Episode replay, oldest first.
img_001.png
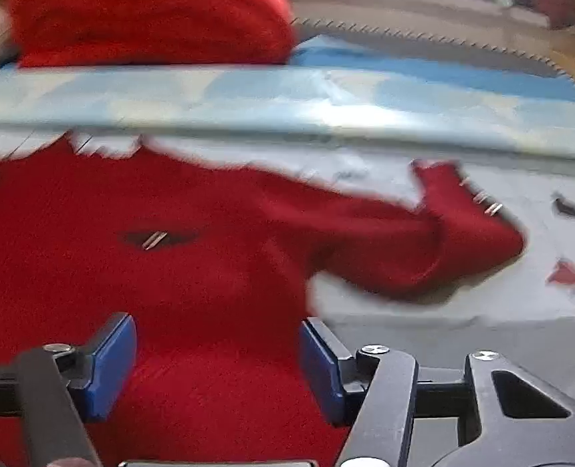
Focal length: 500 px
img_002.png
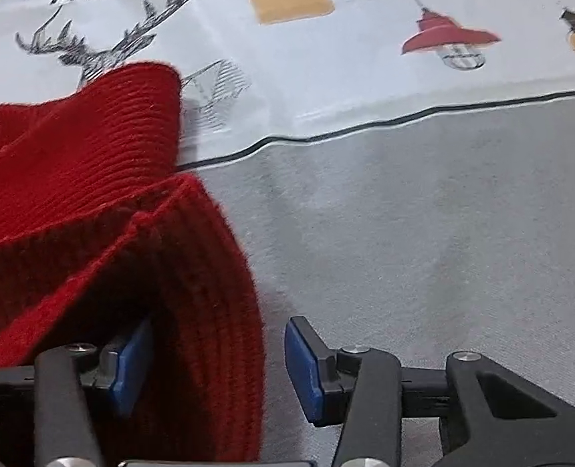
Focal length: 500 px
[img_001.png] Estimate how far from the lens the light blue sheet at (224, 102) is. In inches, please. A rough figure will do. about 32 inches
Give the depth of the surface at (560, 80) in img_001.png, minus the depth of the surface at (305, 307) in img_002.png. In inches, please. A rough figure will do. 36 inches
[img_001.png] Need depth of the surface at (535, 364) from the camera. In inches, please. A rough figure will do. about 15 inches
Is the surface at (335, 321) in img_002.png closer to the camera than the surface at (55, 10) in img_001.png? yep
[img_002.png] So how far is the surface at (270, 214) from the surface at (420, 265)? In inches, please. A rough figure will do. about 3 inches
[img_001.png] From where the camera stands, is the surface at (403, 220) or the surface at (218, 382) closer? the surface at (218, 382)
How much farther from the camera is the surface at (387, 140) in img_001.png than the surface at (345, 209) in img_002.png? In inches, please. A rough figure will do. 19 inches
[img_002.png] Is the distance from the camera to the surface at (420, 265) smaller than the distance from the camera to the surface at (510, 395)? nope
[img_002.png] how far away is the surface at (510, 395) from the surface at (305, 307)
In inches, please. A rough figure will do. about 6 inches
